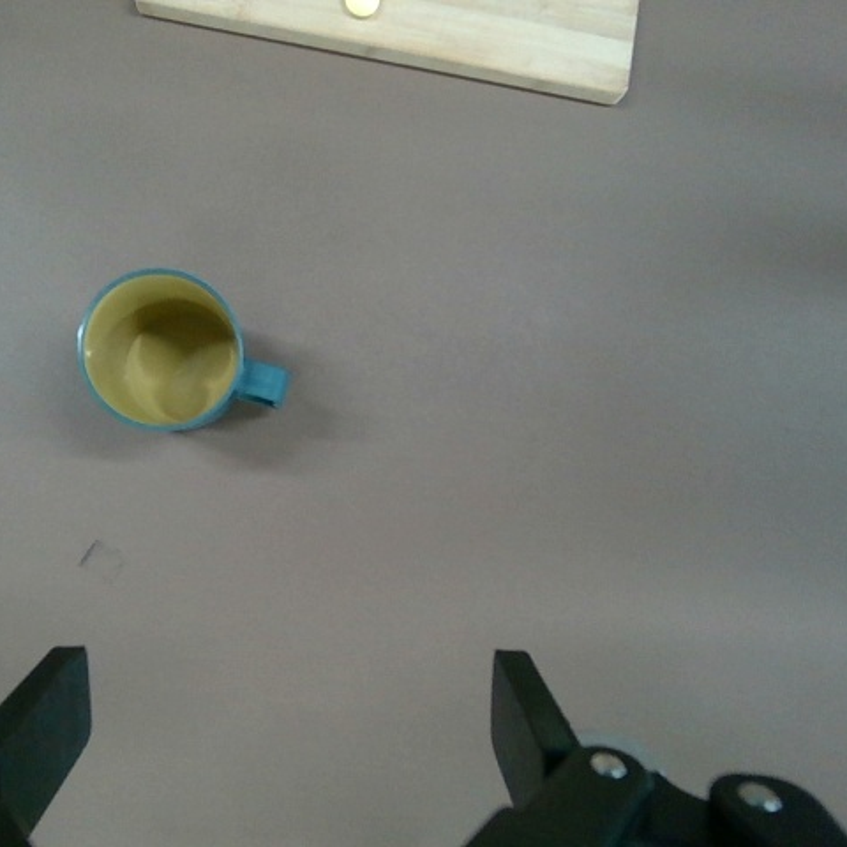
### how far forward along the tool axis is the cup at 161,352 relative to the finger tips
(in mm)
282

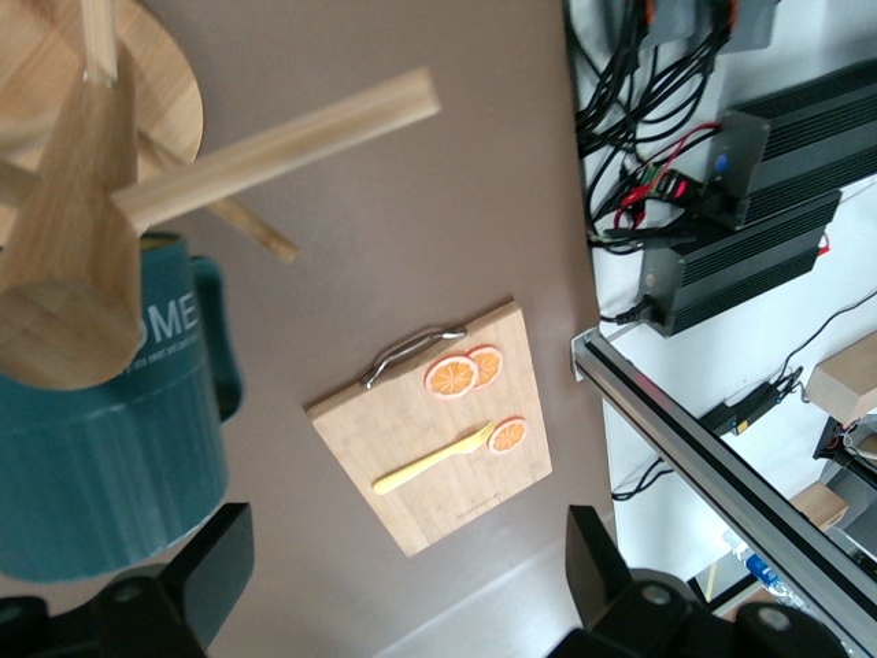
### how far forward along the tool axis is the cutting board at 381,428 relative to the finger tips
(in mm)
387

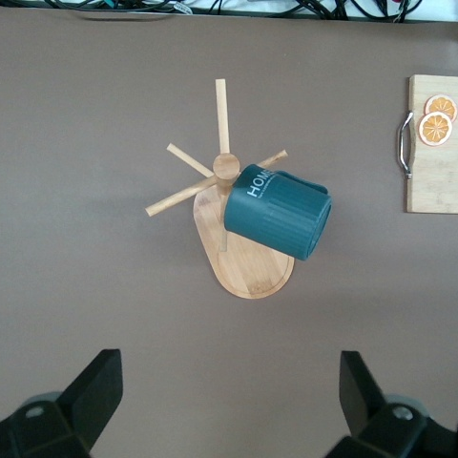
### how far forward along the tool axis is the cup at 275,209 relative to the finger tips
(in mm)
220

